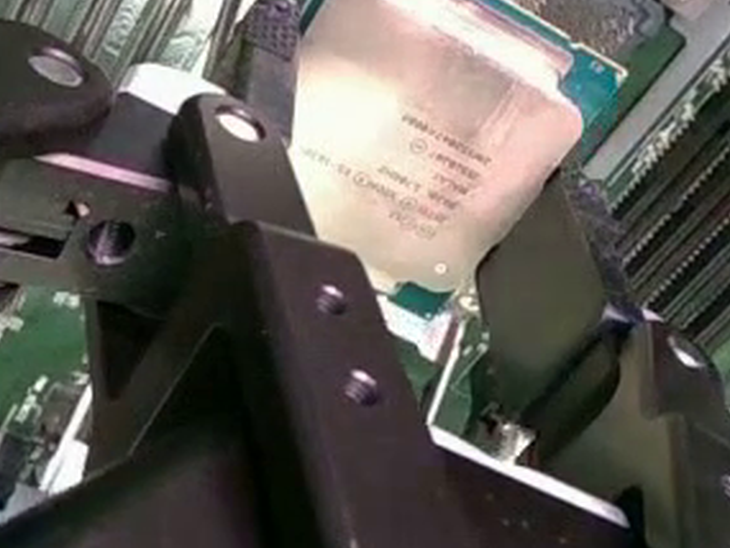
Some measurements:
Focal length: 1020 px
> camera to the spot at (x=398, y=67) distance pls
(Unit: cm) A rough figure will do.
14 centimetres
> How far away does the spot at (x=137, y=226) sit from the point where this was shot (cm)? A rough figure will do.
10 centimetres
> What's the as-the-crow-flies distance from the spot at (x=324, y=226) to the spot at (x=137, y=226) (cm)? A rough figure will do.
5 centimetres
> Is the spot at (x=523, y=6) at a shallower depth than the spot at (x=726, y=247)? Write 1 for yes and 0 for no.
1
